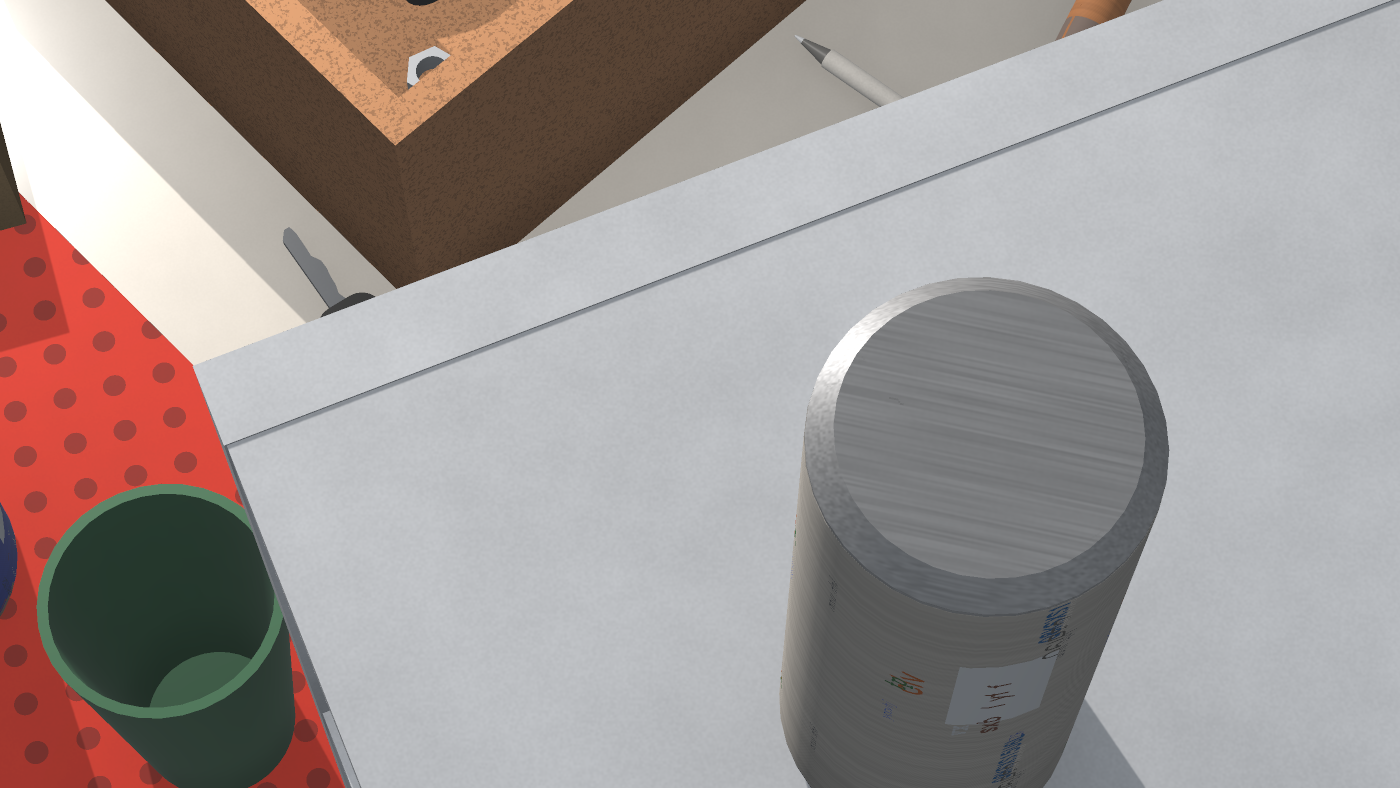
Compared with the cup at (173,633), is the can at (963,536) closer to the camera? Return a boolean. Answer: true
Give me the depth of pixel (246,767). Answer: 91.4 centimeters
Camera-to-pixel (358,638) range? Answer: 57.7 centimeters
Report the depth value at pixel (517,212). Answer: 99.1 centimeters
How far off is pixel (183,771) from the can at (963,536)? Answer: 50.4 centimeters
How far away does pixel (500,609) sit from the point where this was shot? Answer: 57.9 centimeters
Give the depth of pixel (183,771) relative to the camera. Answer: 90.2 centimeters
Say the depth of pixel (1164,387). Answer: 59.8 centimeters
